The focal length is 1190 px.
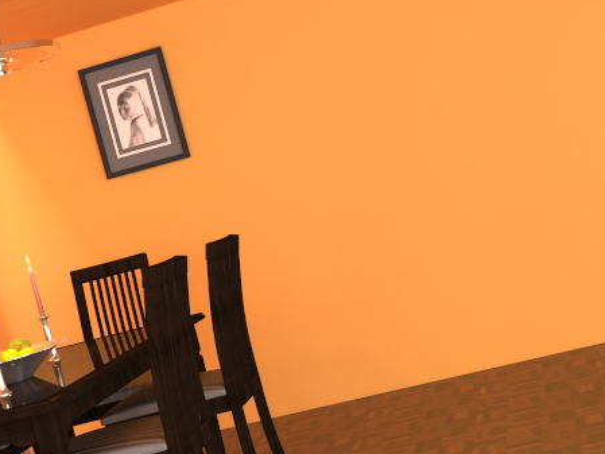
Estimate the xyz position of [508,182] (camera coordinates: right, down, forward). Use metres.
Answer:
(0.79, -0.17, 4.60)

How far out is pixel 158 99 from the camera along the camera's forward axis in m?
4.79

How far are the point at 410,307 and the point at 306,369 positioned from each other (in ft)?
1.61

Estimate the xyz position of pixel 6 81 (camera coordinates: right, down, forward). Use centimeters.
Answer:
(-122, -60, 492)

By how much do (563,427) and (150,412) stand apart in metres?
1.21

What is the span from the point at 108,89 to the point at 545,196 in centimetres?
178

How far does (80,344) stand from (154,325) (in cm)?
115

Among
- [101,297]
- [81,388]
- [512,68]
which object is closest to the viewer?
[81,388]

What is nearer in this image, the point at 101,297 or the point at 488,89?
the point at 101,297

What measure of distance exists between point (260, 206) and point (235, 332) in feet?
4.37

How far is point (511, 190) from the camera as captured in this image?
4.60 meters

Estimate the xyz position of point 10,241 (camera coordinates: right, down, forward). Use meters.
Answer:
(-1.22, 0.06, 4.98)

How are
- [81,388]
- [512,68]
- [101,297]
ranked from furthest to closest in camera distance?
[512,68], [101,297], [81,388]

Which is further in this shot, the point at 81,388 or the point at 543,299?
the point at 543,299

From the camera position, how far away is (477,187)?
4620 millimetres

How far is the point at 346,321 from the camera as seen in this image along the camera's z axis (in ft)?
15.6

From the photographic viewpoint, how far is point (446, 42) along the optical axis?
4593 mm

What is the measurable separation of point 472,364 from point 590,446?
4.75 ft

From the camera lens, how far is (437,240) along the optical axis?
15.3 ft

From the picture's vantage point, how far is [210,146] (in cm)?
479

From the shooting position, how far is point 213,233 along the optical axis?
15.8 ft

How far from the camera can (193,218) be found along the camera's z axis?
15.9 feet

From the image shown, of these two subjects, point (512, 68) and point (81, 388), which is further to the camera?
point (512, 68)
